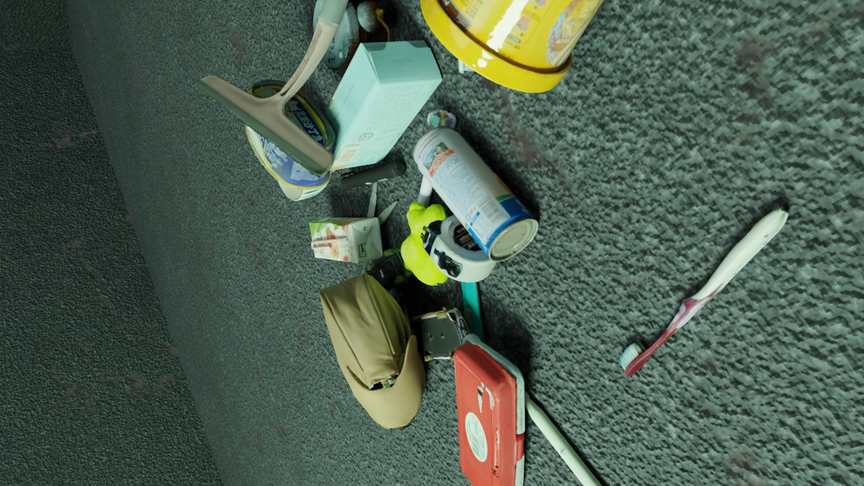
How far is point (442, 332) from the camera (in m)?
0.663
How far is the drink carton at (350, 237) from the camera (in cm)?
80.5
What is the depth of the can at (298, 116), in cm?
67.1
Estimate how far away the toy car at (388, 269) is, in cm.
75.6
